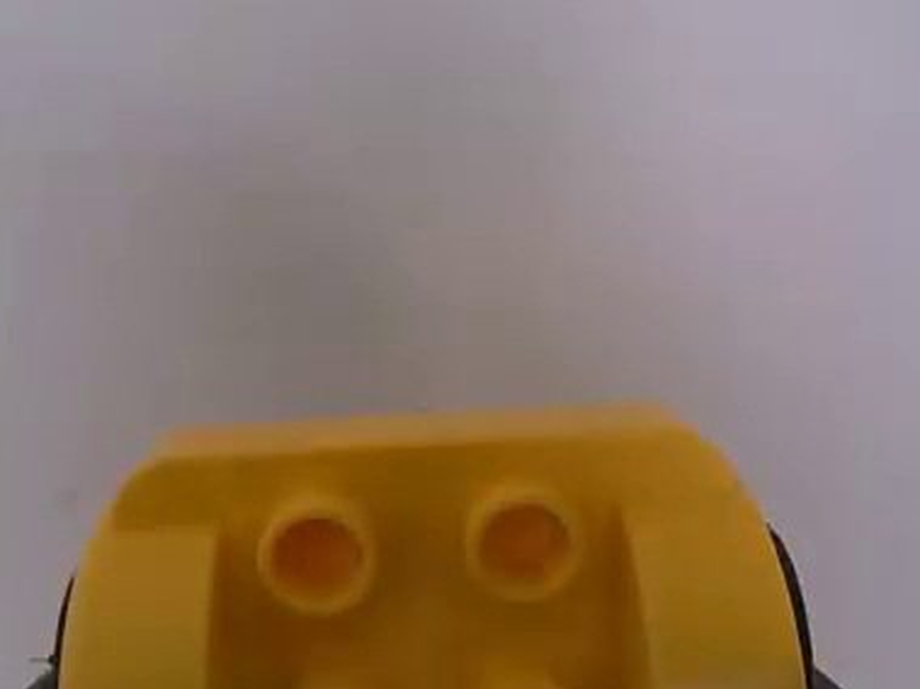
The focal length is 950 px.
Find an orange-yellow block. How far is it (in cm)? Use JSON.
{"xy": [401, 670], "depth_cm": 7.6}
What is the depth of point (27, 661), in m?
0.158
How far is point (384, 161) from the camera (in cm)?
12.9
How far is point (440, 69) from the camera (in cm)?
12.5
